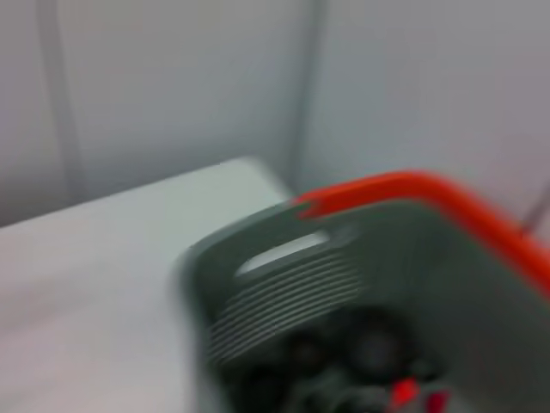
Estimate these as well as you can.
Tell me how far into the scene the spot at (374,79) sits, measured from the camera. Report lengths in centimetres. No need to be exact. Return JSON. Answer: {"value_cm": 64}
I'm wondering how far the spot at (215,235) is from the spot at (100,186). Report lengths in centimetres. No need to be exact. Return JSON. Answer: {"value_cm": 39}
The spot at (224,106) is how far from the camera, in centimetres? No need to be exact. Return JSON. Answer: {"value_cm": 73}
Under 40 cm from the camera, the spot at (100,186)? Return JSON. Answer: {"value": false}
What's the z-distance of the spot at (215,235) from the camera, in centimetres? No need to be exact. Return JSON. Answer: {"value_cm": 38}
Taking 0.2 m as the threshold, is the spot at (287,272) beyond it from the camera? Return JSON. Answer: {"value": true}
